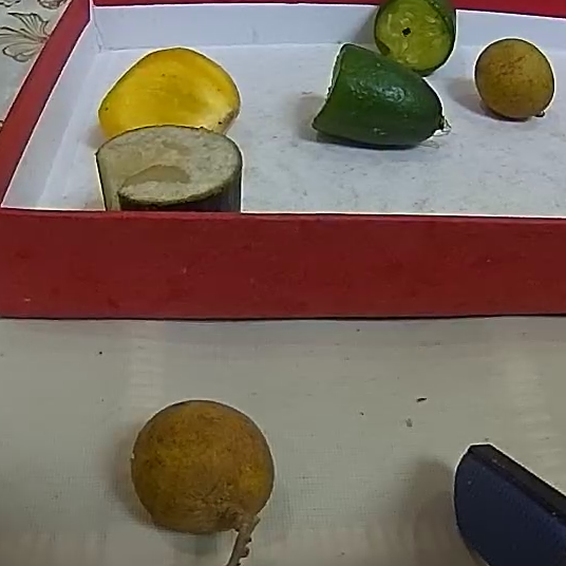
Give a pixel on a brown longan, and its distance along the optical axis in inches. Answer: (x=203, y=466), 5.5 inches
